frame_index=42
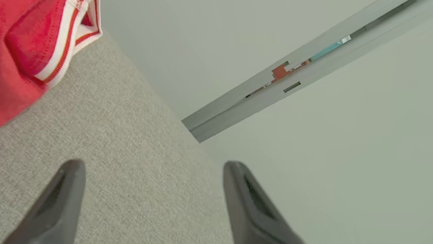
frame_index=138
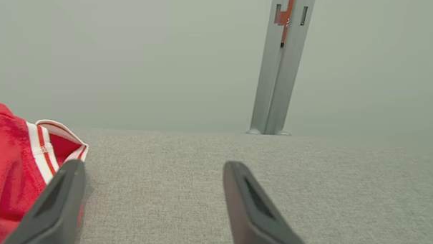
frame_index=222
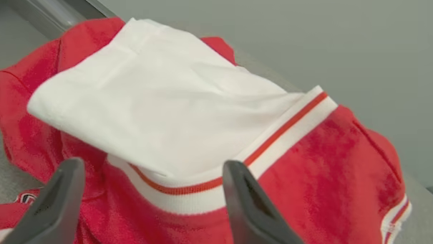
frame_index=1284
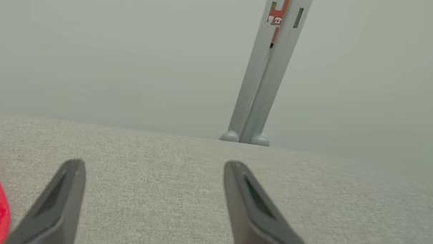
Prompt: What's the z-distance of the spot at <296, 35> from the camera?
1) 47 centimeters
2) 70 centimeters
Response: 2

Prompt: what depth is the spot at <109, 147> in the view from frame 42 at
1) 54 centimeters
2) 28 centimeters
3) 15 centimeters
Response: 2

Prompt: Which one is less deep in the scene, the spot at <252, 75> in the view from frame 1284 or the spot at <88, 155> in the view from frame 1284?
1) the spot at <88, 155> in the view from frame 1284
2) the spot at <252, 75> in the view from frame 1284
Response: 1

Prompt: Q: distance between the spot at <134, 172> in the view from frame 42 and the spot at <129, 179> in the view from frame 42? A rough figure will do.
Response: 1 centimeter

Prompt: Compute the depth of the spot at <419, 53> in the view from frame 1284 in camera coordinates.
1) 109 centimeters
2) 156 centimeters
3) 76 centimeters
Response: 3

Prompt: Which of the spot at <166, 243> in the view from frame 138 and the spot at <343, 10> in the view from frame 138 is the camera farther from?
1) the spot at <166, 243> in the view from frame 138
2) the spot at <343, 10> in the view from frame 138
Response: 2

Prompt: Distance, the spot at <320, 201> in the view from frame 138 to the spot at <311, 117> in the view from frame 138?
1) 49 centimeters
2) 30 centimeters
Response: 1

